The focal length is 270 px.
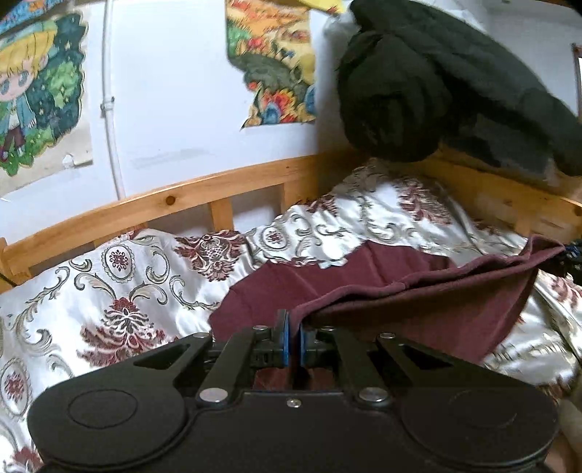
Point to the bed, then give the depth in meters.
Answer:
[120, 287], 0.383 meters

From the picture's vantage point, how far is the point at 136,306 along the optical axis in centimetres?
37.7

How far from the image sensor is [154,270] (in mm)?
452

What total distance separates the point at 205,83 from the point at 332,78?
0.402 meters

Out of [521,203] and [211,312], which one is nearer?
[211,312]

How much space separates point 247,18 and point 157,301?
0.686 metres

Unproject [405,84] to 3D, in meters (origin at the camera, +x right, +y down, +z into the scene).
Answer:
(0.218, -0.326, 0.435)

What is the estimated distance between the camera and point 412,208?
620mm

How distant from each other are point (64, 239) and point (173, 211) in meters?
0.243

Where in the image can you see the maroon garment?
[418,302]

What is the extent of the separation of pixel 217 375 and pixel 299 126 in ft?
2.500

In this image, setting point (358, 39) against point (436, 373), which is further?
point (358, 39)

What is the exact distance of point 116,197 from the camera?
0.492m

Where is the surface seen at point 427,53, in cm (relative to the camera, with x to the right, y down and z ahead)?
(28.7, -42.3, 42.2)

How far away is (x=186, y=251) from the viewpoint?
0.522m

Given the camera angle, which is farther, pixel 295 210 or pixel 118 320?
pixel 295 210

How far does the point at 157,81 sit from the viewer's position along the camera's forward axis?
1.495ft

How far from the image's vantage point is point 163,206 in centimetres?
50.7

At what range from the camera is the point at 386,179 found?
2.188ft
